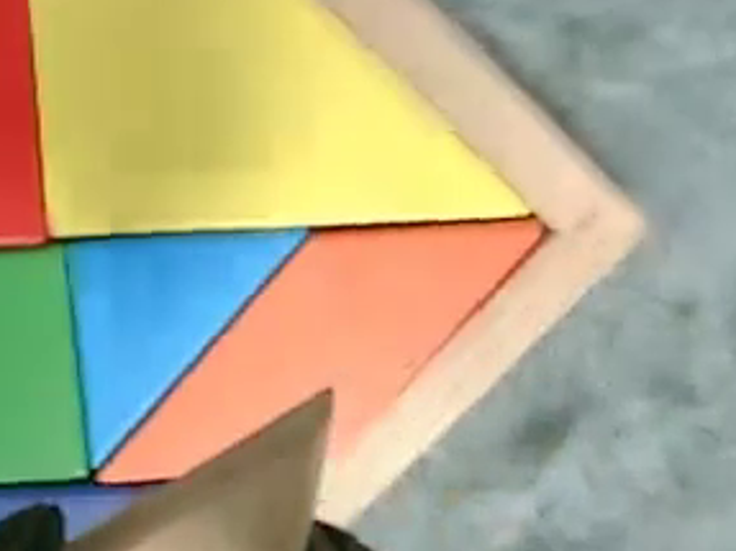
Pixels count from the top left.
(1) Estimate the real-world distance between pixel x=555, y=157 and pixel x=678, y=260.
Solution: Approx. 29 millimeters.
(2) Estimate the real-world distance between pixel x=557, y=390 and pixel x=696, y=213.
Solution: Approx. 34 millimeters.
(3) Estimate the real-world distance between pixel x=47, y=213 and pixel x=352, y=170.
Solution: Approx. 44 millimeters.
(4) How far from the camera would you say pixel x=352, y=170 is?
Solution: Approx. 167 millimeters.
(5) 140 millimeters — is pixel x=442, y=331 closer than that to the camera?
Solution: No.
